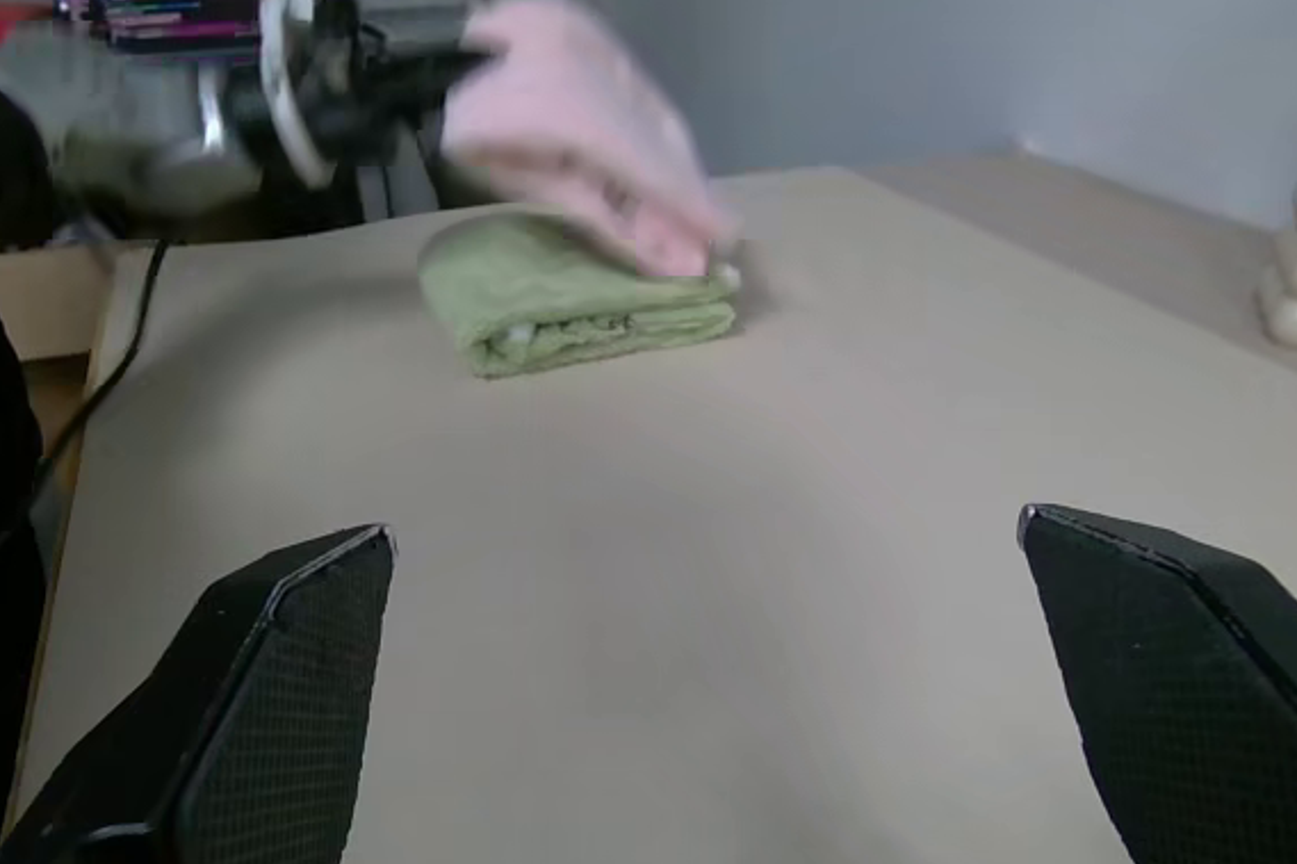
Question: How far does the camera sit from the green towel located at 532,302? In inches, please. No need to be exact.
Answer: 19

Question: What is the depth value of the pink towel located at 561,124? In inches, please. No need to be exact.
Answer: 17

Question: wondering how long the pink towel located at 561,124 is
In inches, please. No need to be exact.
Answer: 6

